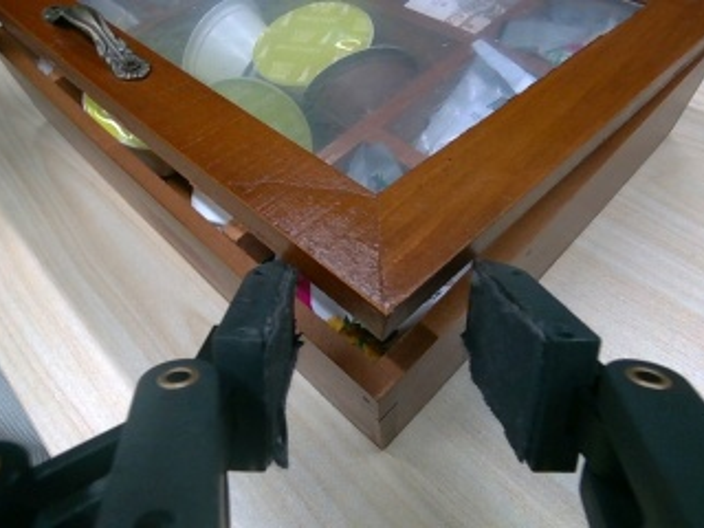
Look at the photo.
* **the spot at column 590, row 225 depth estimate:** 8 inches
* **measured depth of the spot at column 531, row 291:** 3 inches
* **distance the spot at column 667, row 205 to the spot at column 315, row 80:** 6 inches
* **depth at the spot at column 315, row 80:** 7 inches
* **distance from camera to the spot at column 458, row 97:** 7 inches
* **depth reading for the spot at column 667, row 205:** 8 inches
